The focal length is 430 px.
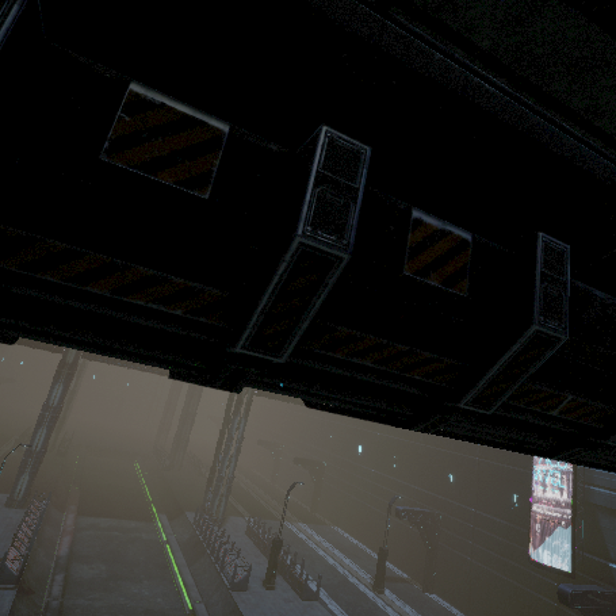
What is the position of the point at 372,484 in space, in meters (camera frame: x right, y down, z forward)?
(5.90, 15.25, 40.11)

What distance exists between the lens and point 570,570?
23076 mm

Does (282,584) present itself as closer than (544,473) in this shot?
No

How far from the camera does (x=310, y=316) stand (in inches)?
75.6

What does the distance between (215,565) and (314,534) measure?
44.1 feet

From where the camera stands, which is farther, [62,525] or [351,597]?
[62,525]

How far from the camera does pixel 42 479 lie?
127 ft

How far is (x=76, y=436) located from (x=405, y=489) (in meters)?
47.7

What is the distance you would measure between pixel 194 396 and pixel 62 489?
1765 centimetres

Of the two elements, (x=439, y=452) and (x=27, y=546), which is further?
(x=439, y=452)

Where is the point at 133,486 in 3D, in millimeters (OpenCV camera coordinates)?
(-17785, 17911, 47220)

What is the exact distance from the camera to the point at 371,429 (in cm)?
4241

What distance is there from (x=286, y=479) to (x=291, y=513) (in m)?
11.5

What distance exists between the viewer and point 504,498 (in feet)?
92.2

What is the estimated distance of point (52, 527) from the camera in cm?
3125

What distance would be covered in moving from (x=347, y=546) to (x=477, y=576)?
12.4m

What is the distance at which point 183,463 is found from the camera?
195ft

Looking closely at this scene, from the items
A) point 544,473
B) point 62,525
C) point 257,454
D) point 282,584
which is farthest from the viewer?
point 257,454

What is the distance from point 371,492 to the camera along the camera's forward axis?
40091 millimetres

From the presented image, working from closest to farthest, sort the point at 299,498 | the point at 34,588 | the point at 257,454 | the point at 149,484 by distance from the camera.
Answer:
1. the point at 34,588
2. the point at 149,484
3. the point at 299,498
4. the point at 257,454

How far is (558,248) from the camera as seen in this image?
231 cm

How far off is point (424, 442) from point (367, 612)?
504 inches

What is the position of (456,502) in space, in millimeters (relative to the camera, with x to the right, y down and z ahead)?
(10406, 13206, 31240)
